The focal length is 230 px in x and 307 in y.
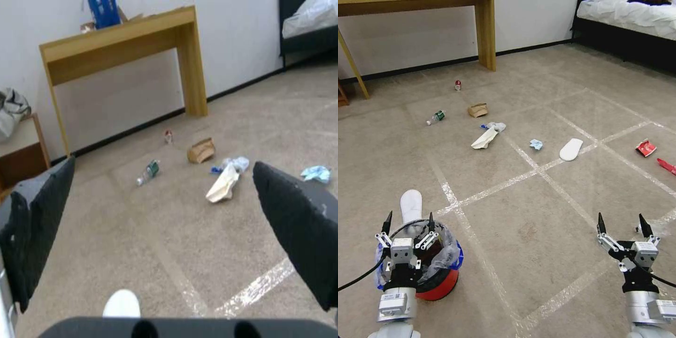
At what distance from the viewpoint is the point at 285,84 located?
8.547ft

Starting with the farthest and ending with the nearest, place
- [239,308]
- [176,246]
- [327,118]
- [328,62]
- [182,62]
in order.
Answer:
[328,62]
[182,62]
[327,118]
[176,246]
[239,308]

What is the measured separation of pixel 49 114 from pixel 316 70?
2916 millimetres

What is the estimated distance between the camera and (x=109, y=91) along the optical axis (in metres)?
2.342

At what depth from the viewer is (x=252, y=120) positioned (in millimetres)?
1833

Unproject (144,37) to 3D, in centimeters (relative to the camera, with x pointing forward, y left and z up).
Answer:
(227.2, 25.5, 99.3)

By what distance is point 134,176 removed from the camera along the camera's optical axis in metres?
1.480

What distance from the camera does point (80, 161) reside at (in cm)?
208.6

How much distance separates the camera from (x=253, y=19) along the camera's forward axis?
2.945 m

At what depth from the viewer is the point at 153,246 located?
87.3cm

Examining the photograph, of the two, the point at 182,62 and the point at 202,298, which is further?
the point at 182,62

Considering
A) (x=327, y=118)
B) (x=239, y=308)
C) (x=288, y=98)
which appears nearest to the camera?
(x=239, y=308)

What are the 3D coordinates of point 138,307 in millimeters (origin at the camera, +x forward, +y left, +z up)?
(643, 88, -296)

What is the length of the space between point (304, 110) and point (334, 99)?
241 mm

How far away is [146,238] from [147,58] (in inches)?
74.95

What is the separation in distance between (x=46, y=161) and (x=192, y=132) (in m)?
1.246

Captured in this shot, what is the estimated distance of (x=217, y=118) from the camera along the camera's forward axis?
213.8 centimetres

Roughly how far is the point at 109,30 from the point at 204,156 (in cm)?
113.8

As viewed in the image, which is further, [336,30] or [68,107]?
[336,30]

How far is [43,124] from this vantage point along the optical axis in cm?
209.2

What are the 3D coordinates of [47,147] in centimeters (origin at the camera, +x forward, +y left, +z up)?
(212.7, 118.8, 15.8)

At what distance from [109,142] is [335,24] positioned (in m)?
2.594

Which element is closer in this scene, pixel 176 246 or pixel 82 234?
pixel 176 246
